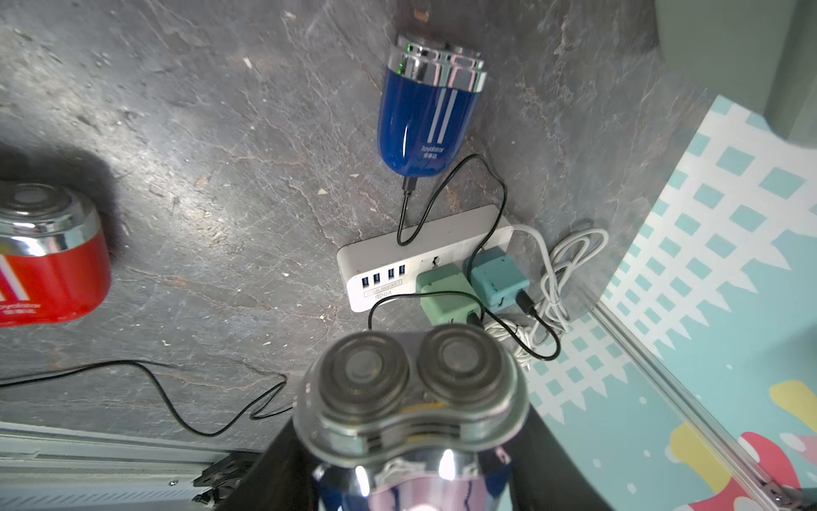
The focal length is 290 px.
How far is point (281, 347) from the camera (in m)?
0.284
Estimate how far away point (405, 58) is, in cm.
13.8
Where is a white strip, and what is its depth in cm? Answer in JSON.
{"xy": [452, 100], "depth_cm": 15.2}
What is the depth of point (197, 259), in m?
0.186
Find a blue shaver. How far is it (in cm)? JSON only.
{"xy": [435, 73], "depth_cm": 14.0}
